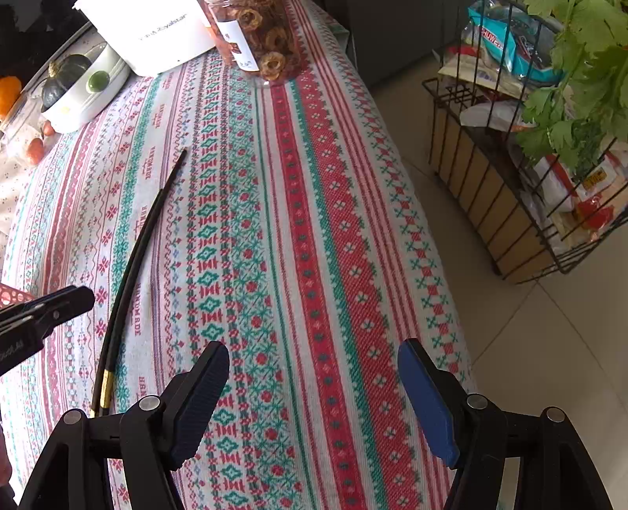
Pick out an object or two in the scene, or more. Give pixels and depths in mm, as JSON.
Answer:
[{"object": "chopsticks", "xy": [137, 251], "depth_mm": 203}]

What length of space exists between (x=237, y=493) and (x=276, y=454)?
1.63 inches

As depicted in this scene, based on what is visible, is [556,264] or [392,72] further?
[392,72]

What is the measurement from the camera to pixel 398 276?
158 mm

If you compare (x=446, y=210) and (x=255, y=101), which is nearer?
(x=255, y=101)

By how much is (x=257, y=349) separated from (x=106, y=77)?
393 millimetres

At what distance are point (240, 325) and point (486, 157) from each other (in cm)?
32.7

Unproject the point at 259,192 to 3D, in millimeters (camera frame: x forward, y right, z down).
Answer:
(199, -40, -51)

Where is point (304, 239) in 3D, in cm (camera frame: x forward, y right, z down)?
(17.9, -0.7, -1.5)

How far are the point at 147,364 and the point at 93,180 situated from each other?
0.238 m

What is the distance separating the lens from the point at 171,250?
0.659 feet

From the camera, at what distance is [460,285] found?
1.467 ft

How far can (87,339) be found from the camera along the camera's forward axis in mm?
192

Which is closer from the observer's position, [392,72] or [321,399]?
[321,399]

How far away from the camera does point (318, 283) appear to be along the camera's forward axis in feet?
0.546

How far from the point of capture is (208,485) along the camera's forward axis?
0.135 m

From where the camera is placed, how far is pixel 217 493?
0.131m

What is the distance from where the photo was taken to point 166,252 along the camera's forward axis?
0.201m
